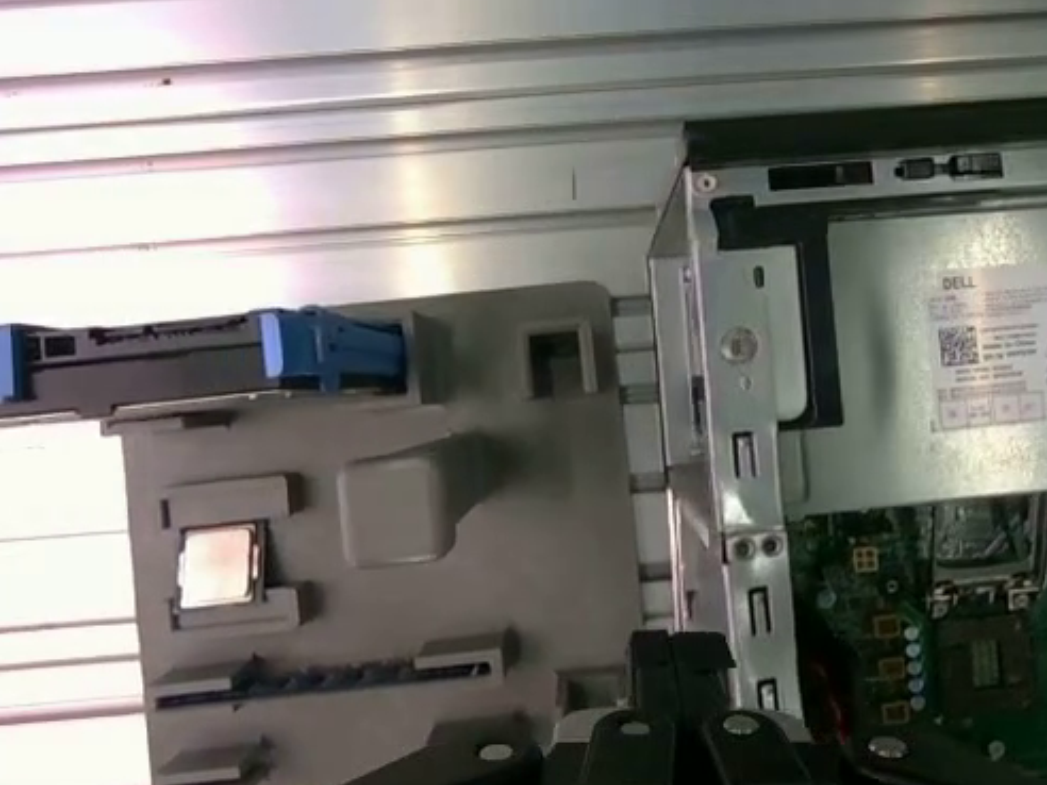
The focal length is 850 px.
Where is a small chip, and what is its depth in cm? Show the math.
Location: (220, 558)
Endpoints: (179, 568), (258, 568)
Size in the image = 258 − 179 = 79 px
Actual size ≈ 3.3 cm
Distance from the camera = focal length × actual size ÷ size in the image = 850 × 3.3 ÷ 79 = 35.5 cm
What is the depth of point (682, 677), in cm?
13.9
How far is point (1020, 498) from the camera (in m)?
0.353
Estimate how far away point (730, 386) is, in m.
0.208
